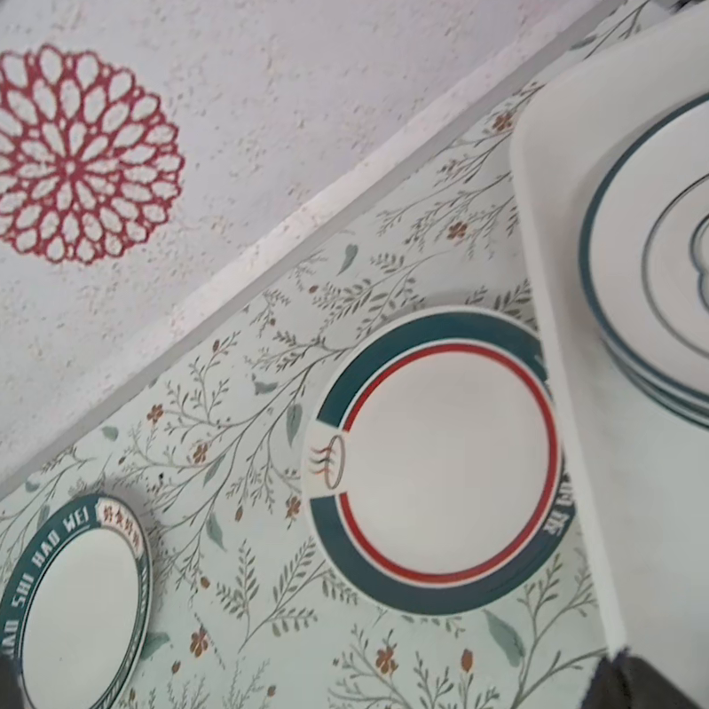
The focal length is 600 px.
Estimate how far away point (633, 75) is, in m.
0.351
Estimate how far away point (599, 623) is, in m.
0.301
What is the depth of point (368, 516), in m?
0.383
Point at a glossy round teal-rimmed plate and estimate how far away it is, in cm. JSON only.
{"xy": [437, 486], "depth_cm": 37.1}
